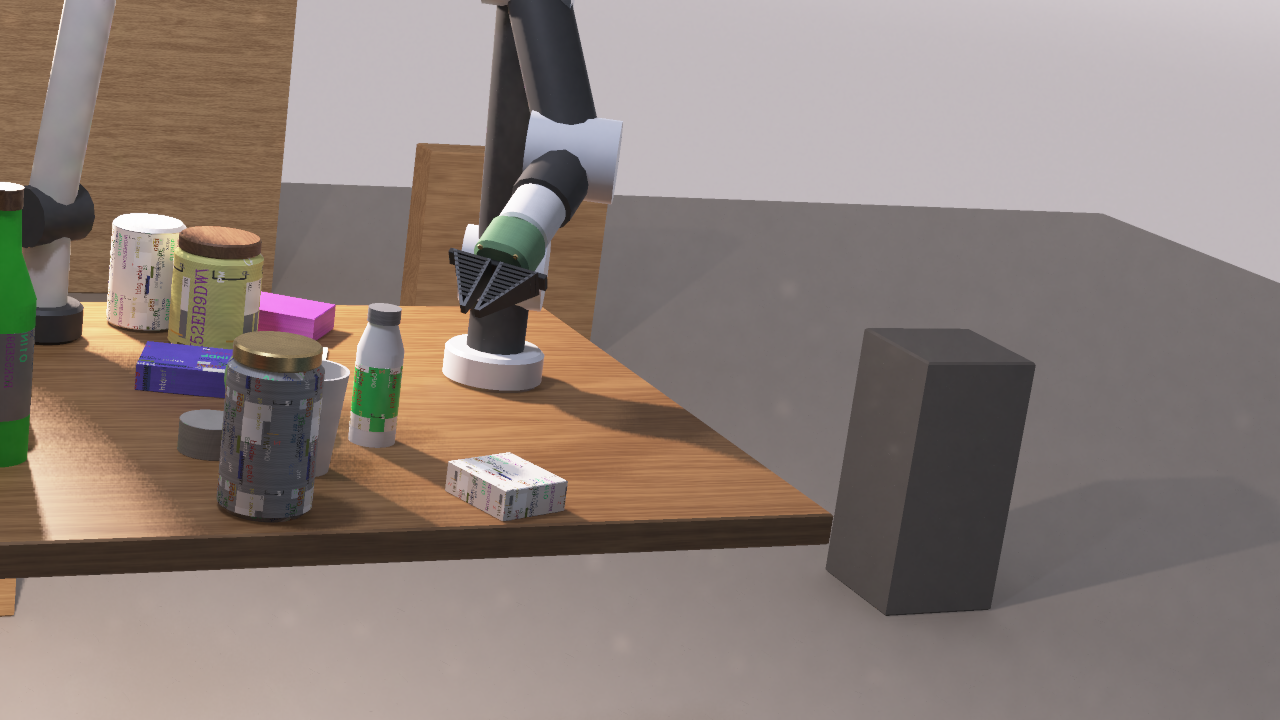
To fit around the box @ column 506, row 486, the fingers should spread 0.3 ft.
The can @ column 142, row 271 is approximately 0.2 ft in width.
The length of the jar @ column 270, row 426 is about 0.5 ft.
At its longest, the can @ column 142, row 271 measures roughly 0.4 ft.
